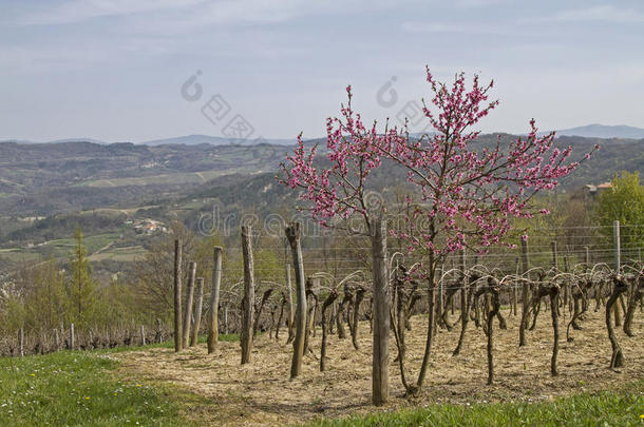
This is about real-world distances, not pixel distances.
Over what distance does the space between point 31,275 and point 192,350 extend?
4662 centimetres

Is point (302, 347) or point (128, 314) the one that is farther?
point (128, 314)

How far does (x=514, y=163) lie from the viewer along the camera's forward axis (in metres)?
7.94

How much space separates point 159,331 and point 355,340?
32.2 feet

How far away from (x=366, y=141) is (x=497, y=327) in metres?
6.62

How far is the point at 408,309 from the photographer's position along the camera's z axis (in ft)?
36.0

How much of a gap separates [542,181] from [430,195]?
5.32 ft

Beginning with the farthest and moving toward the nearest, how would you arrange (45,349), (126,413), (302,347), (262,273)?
(262,273)
(45,349)
(302,347)
(126,413)

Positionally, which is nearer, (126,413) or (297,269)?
(126,413)

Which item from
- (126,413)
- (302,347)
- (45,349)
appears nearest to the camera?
(126,413)

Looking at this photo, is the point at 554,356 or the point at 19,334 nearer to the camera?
the point at 554,356

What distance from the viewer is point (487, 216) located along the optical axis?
8.13m

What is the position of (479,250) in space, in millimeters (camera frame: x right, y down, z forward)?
(2229, 522, 7883)

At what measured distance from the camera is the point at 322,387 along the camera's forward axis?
26.5 ft

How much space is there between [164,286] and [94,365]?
25.2 m

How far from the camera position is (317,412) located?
6.89 m

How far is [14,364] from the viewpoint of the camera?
425 inches

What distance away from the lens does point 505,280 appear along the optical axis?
336 inches

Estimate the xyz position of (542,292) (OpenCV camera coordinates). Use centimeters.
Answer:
(328, 118, 833)

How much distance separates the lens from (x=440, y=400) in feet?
22.6

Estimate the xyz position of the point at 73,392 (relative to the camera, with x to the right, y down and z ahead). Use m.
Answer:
(-3.47, 2.51, 7.80)

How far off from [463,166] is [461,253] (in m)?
6.75

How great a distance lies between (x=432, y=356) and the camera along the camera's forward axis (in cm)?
980
